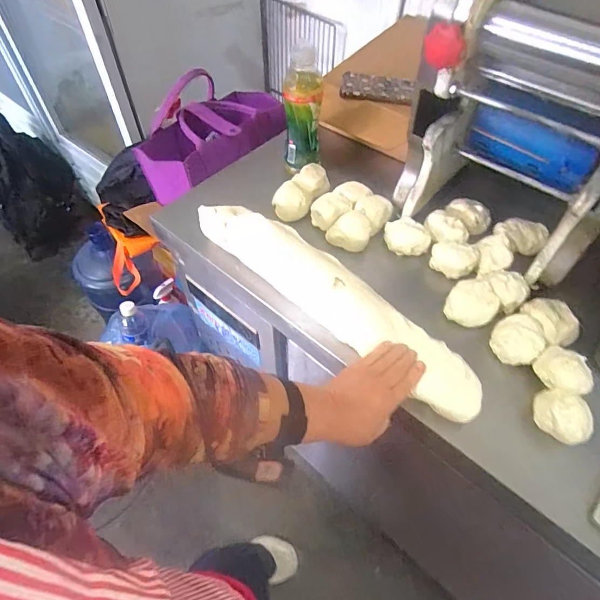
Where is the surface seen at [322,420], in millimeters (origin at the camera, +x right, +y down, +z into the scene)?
(24, 129, 449)

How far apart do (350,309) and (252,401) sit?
24.4cm

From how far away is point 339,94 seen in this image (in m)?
0.820

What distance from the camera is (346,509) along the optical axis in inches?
48.21

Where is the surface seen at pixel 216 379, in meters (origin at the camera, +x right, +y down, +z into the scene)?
(-0.072, 0.069, 0.363)

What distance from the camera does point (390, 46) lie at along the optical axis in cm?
88.6

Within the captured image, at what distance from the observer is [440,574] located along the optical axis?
1.079 m

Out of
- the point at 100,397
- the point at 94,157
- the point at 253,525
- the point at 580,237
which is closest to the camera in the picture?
the point at 100,397

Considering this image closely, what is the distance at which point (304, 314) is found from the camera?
61.1 cm

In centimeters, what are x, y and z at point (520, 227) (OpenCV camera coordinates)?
(36.2, -11.9, 68.8)

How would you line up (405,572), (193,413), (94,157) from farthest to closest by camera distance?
(94,157)
(405,572)
(193,413)

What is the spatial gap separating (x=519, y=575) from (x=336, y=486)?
1.631ft

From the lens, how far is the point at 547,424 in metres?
0.501

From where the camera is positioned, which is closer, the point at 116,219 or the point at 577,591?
the point at 577,591

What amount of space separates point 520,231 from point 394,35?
1.706 ft

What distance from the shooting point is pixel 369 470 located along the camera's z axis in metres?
1.256

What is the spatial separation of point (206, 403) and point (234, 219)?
1.240 feet

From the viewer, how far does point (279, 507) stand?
1248 mm

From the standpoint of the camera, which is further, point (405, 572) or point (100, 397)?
point (405, 572)

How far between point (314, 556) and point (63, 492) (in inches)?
46.55

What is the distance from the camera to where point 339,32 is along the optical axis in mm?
1198

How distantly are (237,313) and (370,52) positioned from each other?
2.079ft
